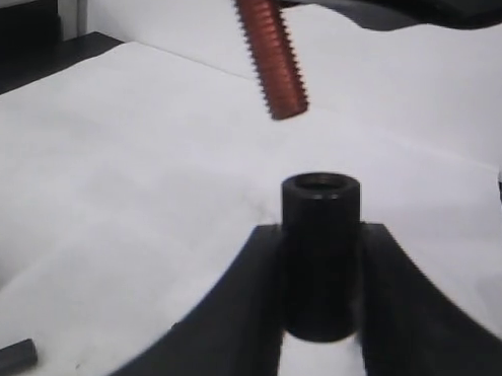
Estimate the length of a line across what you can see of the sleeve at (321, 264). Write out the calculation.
True span ≈ 3.7 cm
Edge pixels: (321, 172), (321, 342)
Span in the image = 342 − 172 = 170 px
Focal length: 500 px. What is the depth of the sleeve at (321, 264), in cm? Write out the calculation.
Depth = focal length × true span ÷ span in the image = 500 × 3.7 ÷ 170 = 10.9 cm
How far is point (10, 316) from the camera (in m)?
0.351
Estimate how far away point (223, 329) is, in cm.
7.5
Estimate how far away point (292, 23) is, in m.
0.631
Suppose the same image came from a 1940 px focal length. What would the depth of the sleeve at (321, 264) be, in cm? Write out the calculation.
Depth = focal length × true span ÷ span in the image = 1940 × 3.7 ÷ 170 = 42.2 cm
